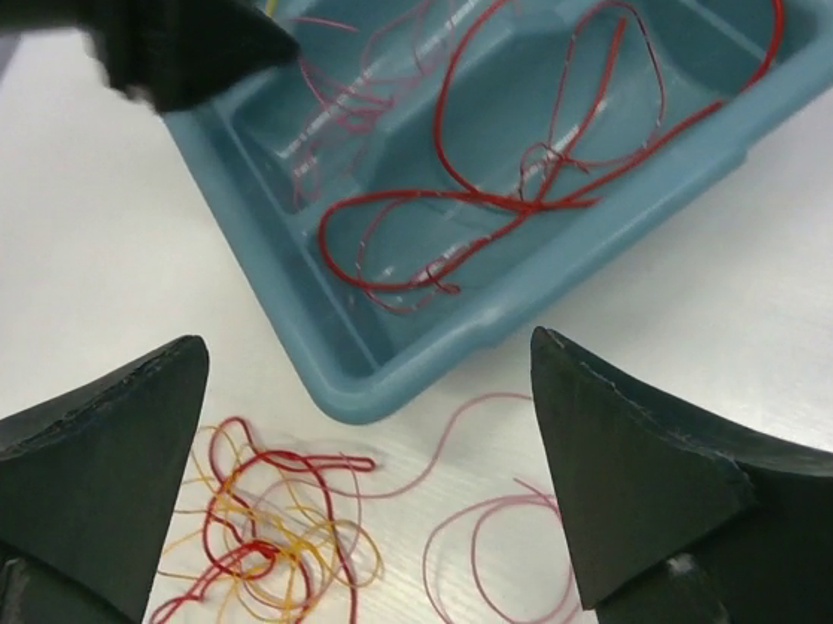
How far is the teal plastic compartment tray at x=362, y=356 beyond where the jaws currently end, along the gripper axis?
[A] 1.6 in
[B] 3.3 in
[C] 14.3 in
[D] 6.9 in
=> [B] 3.3 in
